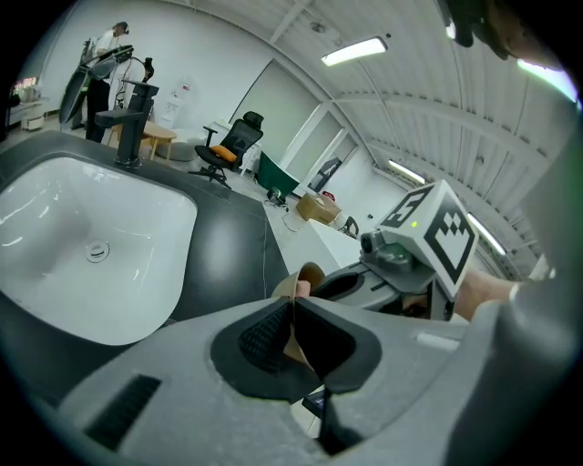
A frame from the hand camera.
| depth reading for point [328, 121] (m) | 3.10 |
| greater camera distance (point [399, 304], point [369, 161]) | point [369, 161] |
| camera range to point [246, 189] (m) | 2.42 |
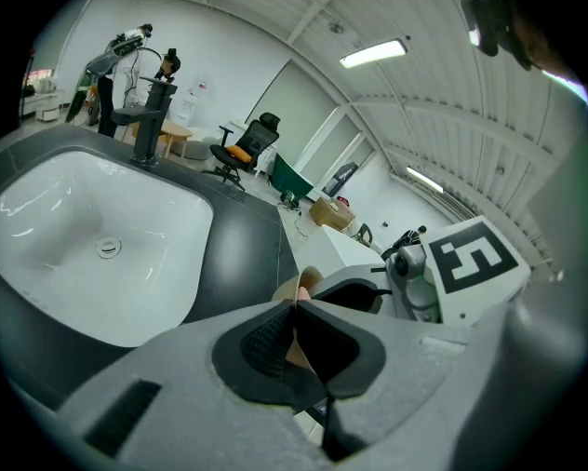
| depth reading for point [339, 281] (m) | 0.14 |
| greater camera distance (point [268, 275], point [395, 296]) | point [268, 275] |
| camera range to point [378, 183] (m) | 4.38 |
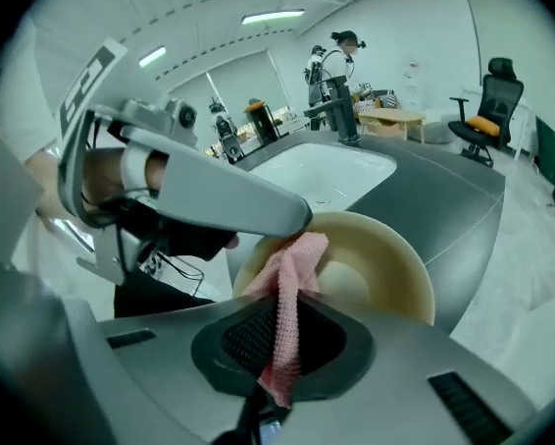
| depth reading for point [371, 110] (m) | 1.61 |
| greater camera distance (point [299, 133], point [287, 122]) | point [287, 122] |
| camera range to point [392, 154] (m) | 0.25 |
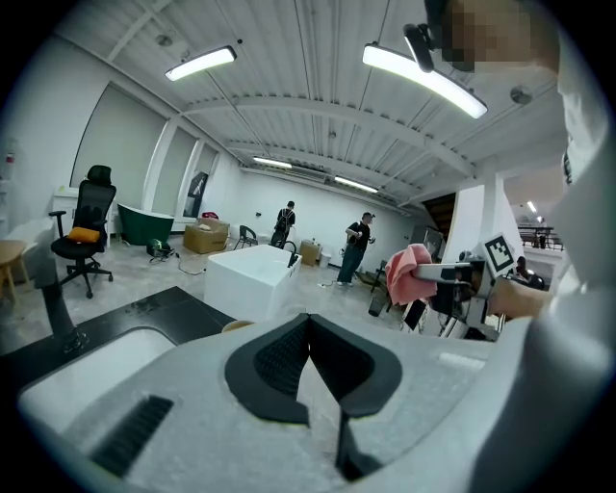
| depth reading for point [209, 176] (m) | 3.69 |
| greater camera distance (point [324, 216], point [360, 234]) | point [324, 216] |
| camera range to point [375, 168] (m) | 3.18 |
